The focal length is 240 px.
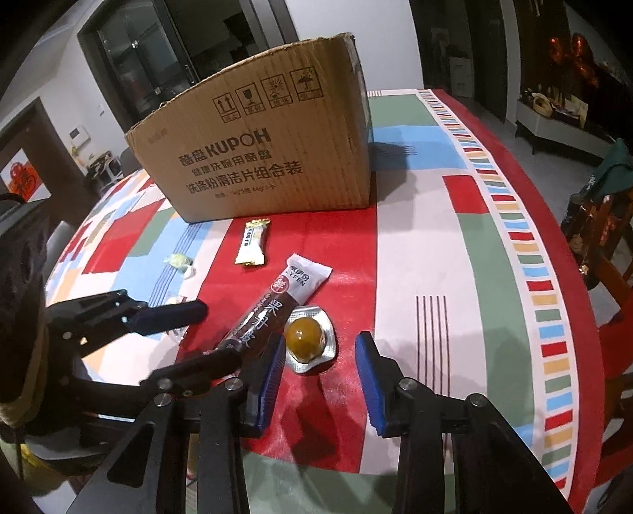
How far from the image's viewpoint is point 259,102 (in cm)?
13.6

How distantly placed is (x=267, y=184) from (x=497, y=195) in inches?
8.72

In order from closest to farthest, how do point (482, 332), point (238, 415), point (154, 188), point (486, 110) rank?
1. point (238, 415)
2. point (482, 332)
3. point (154, 188)
4. point (486, 110)

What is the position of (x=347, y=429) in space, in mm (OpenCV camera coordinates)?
(15, 89, 116)

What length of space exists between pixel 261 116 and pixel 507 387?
24.1 centimetres

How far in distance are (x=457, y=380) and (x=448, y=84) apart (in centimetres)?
355.1

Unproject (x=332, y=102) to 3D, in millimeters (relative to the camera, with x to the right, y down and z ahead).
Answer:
(8, -111, 131)

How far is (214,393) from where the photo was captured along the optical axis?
2.76 inches

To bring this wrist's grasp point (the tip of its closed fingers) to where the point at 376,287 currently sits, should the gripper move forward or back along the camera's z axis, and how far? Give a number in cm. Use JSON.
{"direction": "forward", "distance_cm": 3.6}

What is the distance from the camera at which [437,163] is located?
0.23 m

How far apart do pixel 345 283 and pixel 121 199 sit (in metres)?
0.78

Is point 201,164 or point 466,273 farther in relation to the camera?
point 201,164

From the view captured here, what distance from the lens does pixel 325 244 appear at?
0.20 metres

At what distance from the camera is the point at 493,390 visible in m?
0.10

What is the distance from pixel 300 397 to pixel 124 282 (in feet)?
0.98

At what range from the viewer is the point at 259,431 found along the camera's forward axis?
64 millimetres

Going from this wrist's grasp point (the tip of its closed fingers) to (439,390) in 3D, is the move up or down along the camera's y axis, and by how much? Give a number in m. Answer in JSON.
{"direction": "down", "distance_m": 0.030}

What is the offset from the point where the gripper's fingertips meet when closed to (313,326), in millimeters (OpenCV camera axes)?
(-5, -3, 17)

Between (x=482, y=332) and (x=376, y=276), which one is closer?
(x=482, y=332)

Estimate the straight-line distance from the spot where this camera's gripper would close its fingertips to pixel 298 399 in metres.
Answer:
0.04

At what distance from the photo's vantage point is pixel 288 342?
5.76 inches

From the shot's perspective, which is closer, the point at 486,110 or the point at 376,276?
the point at 376,276

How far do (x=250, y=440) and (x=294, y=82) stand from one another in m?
0.23

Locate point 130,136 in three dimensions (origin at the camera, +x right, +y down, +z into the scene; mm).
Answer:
(-194, -139, 164)

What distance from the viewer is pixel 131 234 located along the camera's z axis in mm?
348

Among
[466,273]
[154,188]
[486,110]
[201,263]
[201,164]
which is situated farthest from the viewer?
[486,110]

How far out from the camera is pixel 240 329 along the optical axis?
15.1cm
